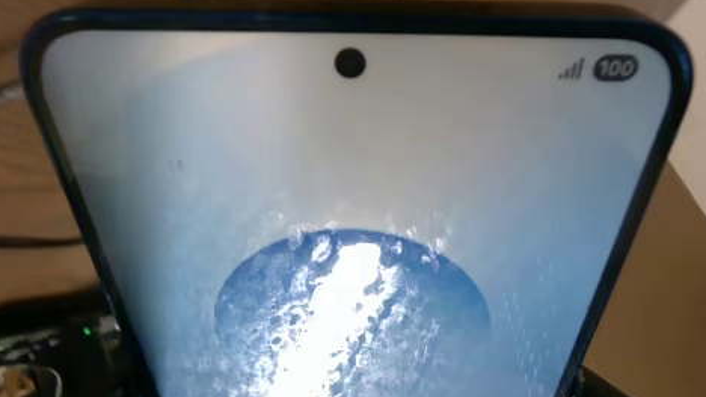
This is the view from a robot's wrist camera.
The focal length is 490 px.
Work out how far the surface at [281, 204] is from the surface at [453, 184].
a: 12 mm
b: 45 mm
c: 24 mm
c

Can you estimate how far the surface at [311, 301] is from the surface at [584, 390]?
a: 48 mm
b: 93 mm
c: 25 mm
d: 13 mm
a

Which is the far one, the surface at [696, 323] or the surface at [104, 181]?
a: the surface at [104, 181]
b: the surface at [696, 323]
b

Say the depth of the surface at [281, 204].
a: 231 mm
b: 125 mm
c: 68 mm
c

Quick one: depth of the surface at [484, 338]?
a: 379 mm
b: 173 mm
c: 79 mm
c

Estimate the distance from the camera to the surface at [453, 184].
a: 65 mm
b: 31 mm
a

